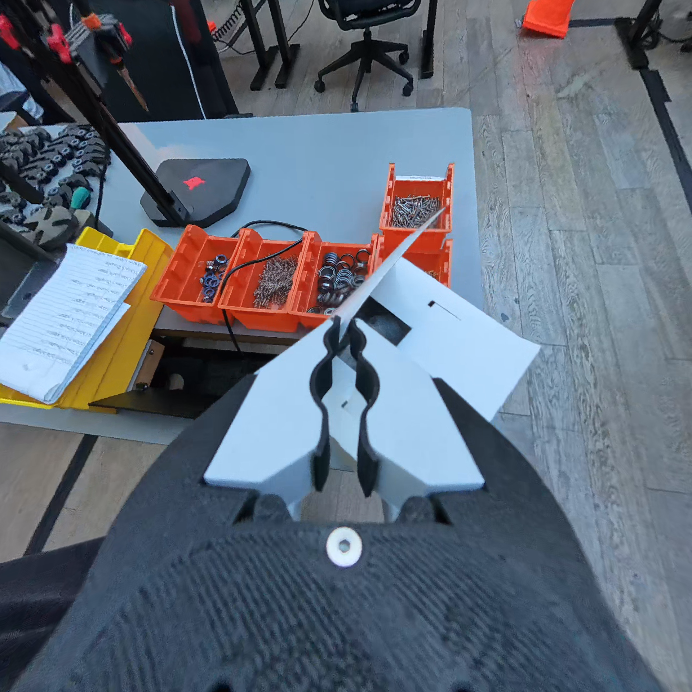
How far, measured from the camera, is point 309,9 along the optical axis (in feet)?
8.391

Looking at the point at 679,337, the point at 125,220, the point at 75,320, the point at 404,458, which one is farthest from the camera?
the point at 679,337

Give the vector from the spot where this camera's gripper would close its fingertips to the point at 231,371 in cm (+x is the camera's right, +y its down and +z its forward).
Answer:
(-21.5, 6.1, 39.2)

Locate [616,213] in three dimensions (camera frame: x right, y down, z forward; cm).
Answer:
(128.1, -62.5, 137.5)

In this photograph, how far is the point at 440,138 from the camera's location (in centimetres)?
60.2

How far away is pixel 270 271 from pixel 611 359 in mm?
1315

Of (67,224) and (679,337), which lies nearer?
(67,224)

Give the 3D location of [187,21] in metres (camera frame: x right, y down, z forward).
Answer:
(-0.407, -0.834, 0.746)

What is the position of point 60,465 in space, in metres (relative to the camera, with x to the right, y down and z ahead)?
(-1.161, 0.487, 1.180)

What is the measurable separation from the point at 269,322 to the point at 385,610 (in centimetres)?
40.6

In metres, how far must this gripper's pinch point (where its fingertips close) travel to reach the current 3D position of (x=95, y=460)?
1.514

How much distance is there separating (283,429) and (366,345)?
0.157 feet

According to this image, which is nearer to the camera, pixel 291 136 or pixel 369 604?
pixel 369 604

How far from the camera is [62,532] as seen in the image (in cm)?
107.9

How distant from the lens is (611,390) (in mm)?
1072

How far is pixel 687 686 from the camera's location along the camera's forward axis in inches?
30.01

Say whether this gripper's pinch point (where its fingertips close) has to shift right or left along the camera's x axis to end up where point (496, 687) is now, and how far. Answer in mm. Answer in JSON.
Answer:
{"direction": "right", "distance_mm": 19}

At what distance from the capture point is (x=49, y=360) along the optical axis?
35.6 centimetres

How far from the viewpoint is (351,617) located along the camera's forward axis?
0.138 ft

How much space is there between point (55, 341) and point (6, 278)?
24.5 centimetres

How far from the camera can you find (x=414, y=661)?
39 mm

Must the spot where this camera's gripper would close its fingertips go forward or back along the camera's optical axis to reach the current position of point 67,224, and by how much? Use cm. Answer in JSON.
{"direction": "forward", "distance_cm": 37.3}

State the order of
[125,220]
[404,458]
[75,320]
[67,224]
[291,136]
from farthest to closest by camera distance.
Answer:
[291,136], [125,220], [67,224], [75,320], [404,458]

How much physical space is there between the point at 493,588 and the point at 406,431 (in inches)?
1.37

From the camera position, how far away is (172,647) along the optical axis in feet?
0.130

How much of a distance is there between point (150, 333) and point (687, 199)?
2.219 meters

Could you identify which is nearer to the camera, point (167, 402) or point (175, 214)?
point (167, 402)
